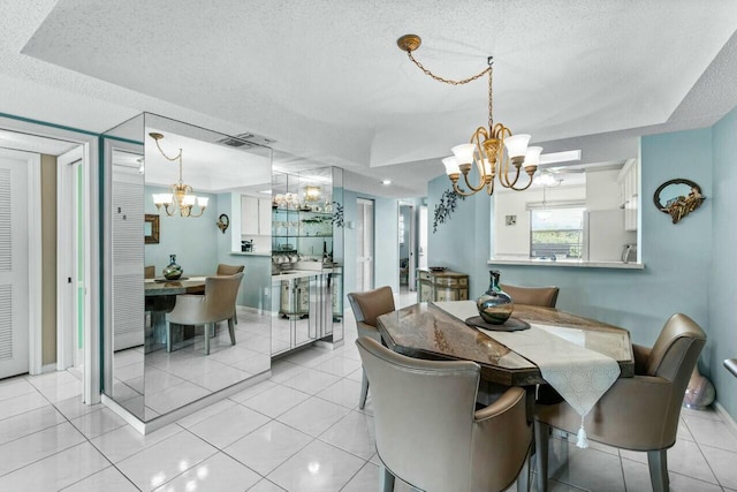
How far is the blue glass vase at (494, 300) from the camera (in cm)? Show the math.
Opposite edges: (495, 269), (495, 325)
True size ≈ 35.0 cm
Apparent size = 325 − 269 = 56 px
Focal length ≈ 340 px
Depth = focal length × true size ÷ apparent size = 340 × 35.0 ÷ 56 = 212.5 cm
